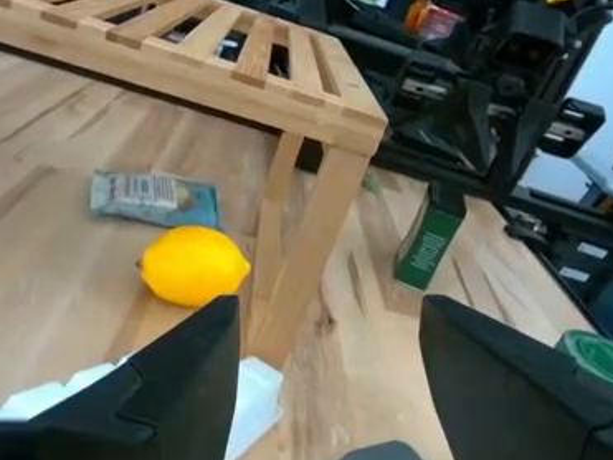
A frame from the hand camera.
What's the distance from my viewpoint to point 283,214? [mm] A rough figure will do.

513

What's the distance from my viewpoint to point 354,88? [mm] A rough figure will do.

281

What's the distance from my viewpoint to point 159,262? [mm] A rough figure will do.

322

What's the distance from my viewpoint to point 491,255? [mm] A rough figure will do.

612

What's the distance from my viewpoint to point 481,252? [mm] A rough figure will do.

606

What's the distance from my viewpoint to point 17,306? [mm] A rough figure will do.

286

